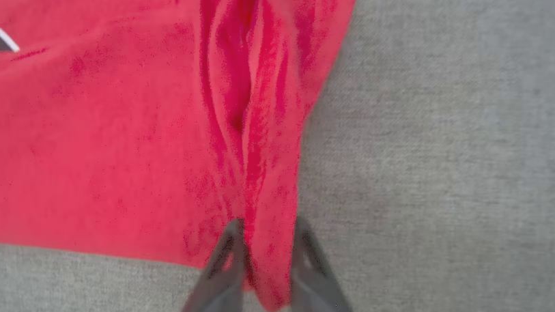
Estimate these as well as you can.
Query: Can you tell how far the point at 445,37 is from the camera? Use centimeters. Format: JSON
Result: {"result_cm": 12.9}
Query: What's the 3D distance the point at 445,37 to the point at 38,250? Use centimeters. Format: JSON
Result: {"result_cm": 18.3}
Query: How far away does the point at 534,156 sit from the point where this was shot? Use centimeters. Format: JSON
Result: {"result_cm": 12.2}
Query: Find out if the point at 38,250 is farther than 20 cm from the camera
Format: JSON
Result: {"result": false}
